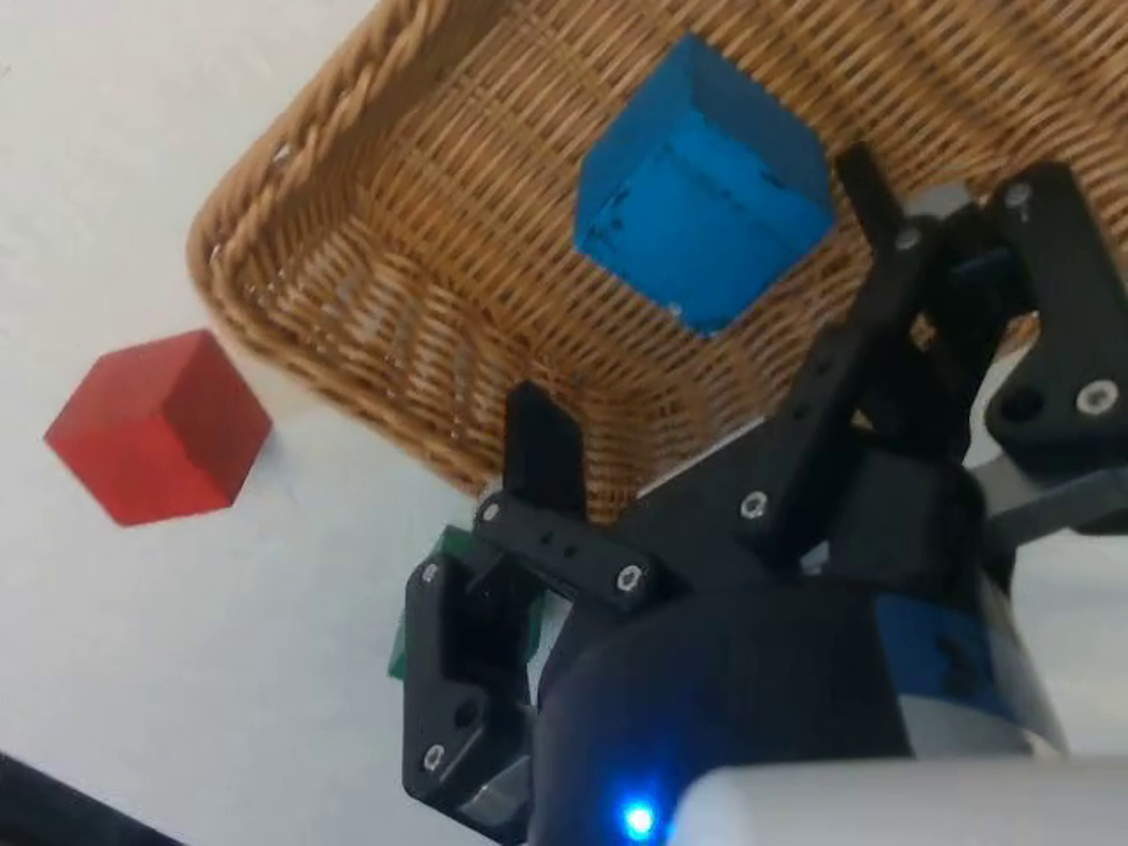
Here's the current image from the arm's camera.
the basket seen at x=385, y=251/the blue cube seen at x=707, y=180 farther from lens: the basket
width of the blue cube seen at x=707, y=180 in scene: 6.3 centimeters
